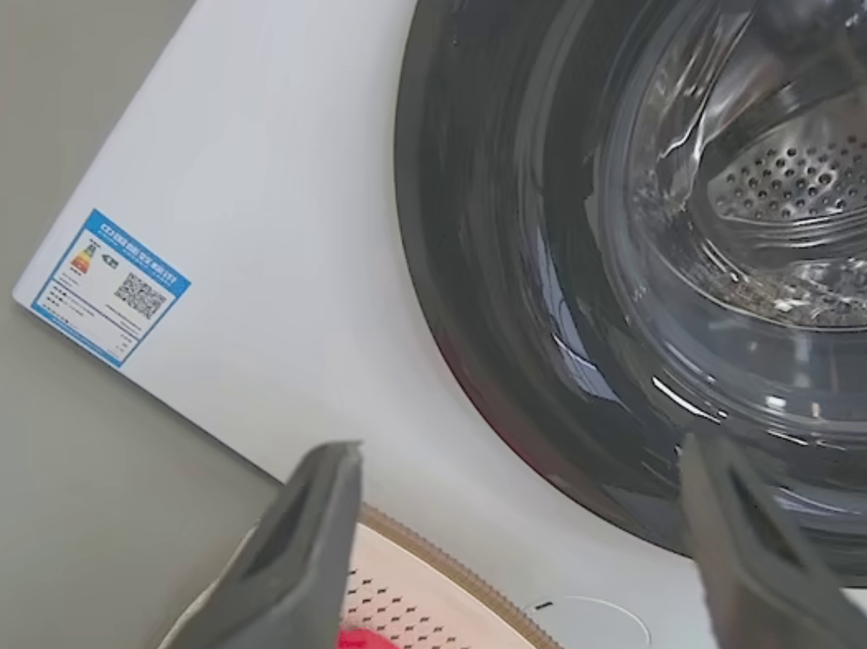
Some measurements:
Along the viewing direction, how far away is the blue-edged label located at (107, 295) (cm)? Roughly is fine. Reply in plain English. In this image, the depth of the blue-edged label located at (107, 295) is roughly 62 centimeters.
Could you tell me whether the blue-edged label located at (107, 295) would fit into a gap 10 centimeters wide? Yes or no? yes
